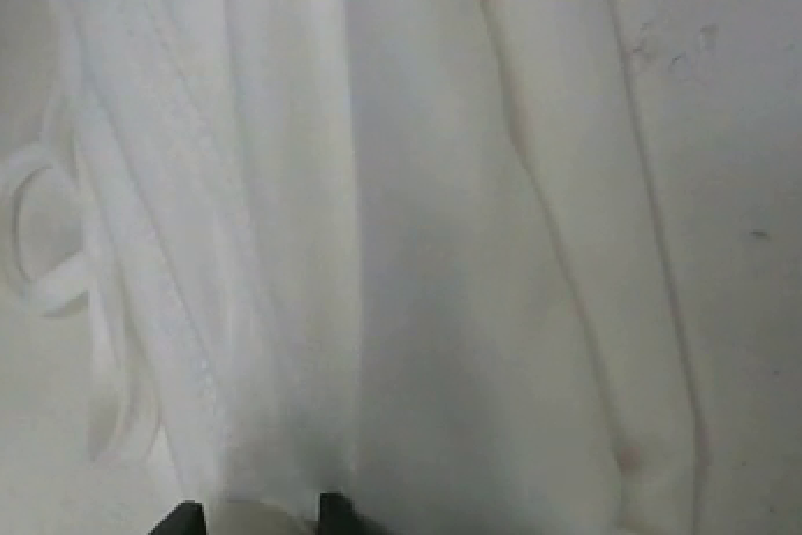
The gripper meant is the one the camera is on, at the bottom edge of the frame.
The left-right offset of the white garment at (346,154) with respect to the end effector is 0.014 metres right.
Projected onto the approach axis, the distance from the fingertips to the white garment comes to 0.037 metres.
